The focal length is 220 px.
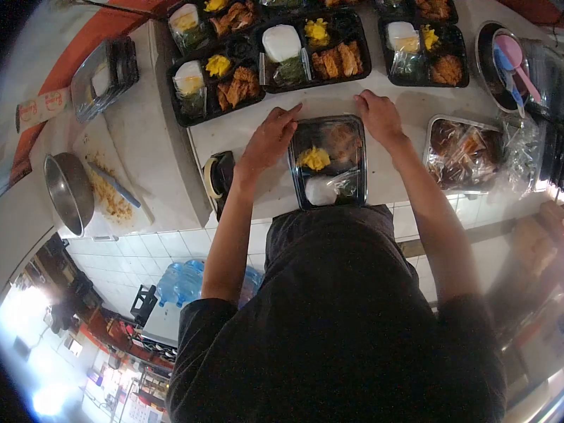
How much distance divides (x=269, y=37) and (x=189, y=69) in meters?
0.195

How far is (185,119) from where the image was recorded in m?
0.483

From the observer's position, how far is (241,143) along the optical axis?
518 millimetres

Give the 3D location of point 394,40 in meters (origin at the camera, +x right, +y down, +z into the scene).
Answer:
(0.223, -0.358, 0.300)

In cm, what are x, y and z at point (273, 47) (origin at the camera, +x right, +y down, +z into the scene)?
(-2.7, -32.6, 34.5)

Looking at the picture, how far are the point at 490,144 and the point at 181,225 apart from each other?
0.971 meters

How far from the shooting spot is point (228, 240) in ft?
1.281

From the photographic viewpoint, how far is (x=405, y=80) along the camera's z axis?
356 mm

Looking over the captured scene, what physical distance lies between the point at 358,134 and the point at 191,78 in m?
0.401

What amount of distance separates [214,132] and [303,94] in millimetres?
240

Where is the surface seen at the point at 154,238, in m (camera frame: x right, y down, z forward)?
(-1.315, 0.281, 1.952)

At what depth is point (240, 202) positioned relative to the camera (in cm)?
39.4

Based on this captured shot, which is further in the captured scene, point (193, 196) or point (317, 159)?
point (193, 196)

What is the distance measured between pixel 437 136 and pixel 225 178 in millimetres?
516

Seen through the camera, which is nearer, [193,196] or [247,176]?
[247,176]

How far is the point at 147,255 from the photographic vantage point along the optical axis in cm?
213.3

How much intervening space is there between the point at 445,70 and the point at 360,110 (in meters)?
0.248

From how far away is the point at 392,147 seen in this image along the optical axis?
0.357m

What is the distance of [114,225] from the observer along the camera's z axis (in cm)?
72.8

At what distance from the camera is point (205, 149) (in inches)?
20.92
